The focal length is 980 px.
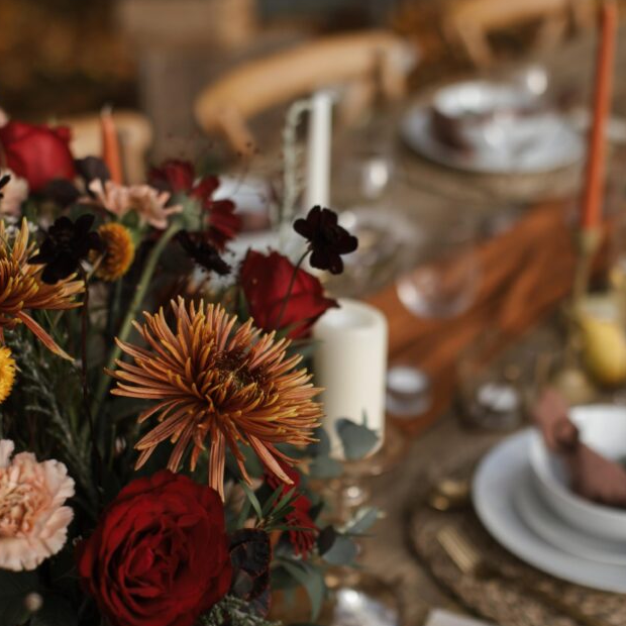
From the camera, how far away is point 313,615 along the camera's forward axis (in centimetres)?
55

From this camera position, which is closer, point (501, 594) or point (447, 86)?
point (501, 594)

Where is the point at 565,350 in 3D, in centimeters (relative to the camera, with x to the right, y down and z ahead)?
(26, 4, 101)

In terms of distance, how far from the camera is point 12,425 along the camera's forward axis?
0.52m

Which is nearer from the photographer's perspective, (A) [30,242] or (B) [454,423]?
(A) [30,242]

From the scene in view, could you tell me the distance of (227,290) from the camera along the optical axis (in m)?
0.58

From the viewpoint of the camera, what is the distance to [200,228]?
576 millimetres

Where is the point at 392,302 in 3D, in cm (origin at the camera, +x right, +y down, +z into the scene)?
(9, -1, 114)

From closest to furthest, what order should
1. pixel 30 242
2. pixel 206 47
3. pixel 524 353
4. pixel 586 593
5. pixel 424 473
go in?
pixel 30 242
pixel 586 593
pixel 424 473
pixel 524 353
pixel 206 47

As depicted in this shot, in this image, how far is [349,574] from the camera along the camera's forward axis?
0.74m

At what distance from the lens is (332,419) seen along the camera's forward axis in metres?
0.71

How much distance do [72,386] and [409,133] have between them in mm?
1117

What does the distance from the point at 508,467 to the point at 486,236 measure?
1.63ft

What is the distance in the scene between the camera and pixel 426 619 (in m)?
0.72

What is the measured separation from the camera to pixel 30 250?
448mm

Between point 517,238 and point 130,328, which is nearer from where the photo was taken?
point 130,328

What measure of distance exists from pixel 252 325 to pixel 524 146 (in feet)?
3.24

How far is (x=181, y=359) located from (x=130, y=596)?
103mm

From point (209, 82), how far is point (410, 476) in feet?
6.47

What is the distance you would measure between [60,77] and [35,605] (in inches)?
158

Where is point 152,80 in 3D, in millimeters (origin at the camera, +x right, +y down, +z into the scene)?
(-397, -578, 2436)

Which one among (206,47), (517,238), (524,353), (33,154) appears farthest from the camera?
(206,47)

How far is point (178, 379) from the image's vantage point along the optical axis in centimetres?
41
